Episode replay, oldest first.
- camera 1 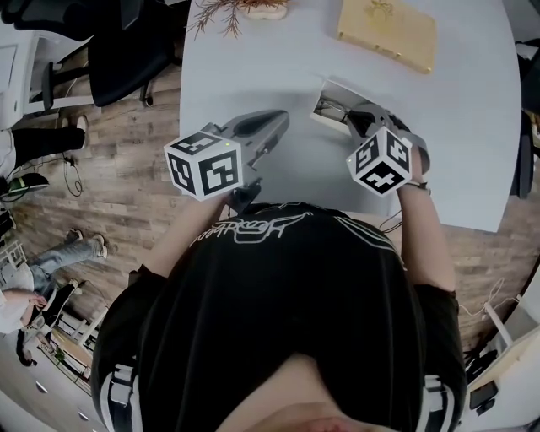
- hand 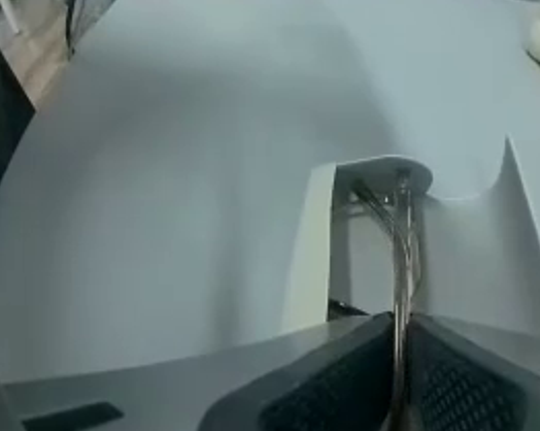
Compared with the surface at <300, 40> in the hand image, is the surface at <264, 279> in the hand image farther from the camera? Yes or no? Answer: no
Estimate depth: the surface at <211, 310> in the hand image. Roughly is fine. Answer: approximately 14 centimeters
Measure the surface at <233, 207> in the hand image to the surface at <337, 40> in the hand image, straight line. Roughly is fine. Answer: approximately 18 centimeters
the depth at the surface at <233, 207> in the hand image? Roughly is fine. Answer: approximately 17 centimeters
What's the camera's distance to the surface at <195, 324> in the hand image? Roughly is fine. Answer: approximately 14 centimeters
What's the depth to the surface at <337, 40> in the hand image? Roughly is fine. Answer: approximately 24 centimeters
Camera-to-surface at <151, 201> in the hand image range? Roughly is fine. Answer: approximately 18 centimeters
